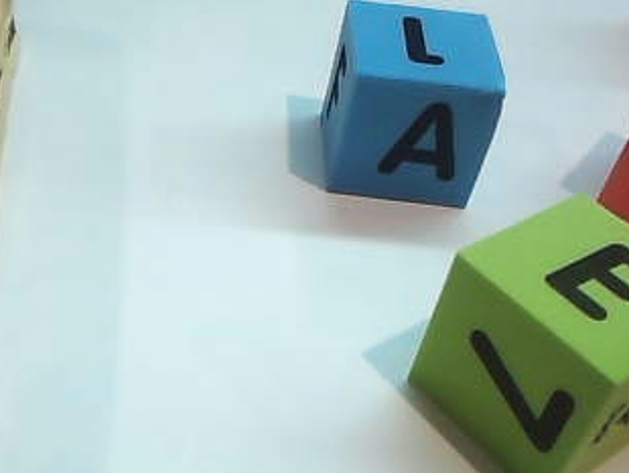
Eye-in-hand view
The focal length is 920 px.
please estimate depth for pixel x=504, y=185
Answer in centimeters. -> 35.2
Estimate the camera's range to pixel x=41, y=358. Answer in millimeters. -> 250
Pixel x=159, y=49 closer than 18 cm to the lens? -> No
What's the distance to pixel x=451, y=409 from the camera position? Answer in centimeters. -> 26.1
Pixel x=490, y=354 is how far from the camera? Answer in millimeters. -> 241
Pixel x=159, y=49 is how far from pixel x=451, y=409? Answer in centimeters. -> 20.3
